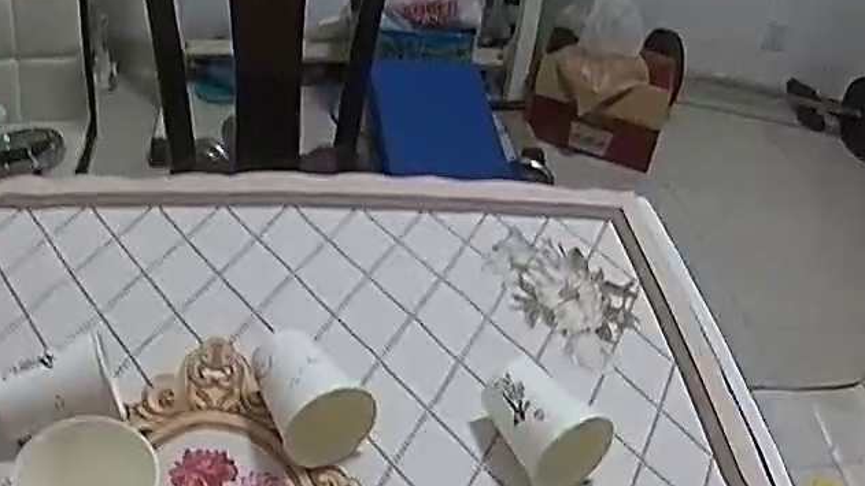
Query: If the gripper were directly over the white lettered cup at (x=540, y=420) but should be over the red cup at (x=84, y=477), which way should it shift to correct the error, right or left?
Result: left
Query: Reading the scene left to right like a line of text, which comes first, the red cup at (x=84, y=477) or the white lettered cup at (x=540, y=420)?
Result: the red cup
